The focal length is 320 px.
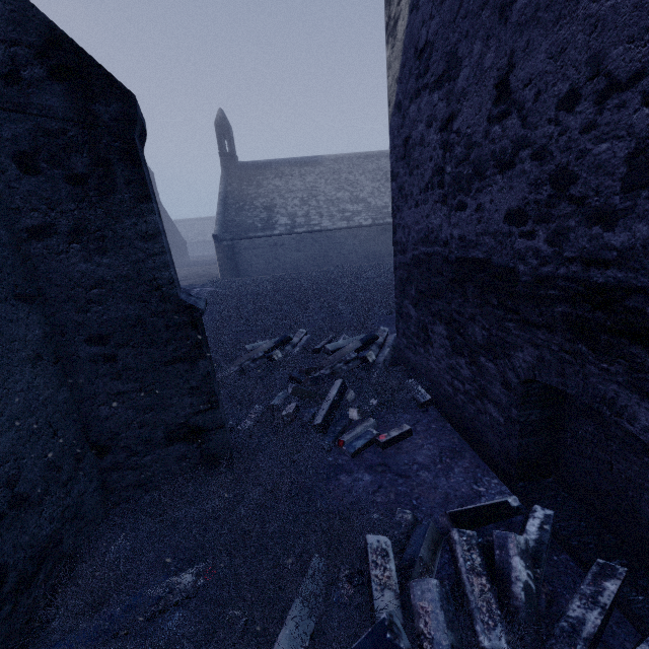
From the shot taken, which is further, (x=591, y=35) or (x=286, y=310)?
(x=286, y=310)

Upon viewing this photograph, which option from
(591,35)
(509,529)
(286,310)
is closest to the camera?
(591,35)

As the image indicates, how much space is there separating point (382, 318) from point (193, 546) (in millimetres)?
8073

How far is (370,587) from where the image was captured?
7.41 feet

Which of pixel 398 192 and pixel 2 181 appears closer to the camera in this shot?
pixel 2 181

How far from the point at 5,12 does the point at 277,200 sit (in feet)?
81.0

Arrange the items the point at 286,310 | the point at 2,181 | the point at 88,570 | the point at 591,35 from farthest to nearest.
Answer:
the point at 286,310 > the point at 88,570 > the point at 2,181 > the point at 591,35

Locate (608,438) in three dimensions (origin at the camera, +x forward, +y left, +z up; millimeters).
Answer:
(2670, -2340, -939)

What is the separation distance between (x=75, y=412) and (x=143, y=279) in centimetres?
139

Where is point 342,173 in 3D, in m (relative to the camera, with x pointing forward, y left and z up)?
(27.48, -1.50, 12.75)

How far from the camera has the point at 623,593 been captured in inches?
92.5

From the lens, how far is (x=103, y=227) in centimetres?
281

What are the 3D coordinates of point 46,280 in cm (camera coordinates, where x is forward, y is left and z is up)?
(274, 235, 37)

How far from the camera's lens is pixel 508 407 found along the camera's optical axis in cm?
328

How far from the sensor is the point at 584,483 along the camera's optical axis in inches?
117

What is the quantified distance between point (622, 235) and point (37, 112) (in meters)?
4.14

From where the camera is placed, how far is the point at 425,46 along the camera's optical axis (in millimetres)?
3900

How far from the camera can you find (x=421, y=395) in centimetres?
521

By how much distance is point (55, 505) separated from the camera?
2662mm

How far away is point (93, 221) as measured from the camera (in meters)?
2.77

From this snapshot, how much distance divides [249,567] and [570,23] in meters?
4.46

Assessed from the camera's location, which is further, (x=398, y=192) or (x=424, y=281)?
(x=398, y=192)

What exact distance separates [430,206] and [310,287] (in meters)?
10.4
